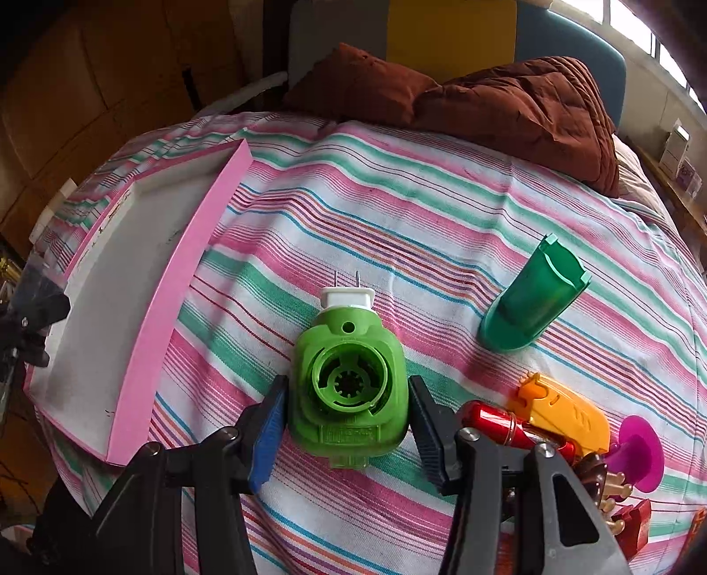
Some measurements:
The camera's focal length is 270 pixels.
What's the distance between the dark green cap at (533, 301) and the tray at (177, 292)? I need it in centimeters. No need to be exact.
21 cm
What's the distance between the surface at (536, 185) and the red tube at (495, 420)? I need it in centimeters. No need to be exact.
25 cm
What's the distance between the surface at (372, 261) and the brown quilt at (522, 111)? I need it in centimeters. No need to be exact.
27 cm
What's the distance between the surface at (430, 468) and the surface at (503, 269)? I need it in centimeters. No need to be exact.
15 cm
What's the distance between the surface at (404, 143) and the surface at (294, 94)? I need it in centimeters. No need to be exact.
19 cm
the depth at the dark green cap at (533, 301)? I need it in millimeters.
119 mm
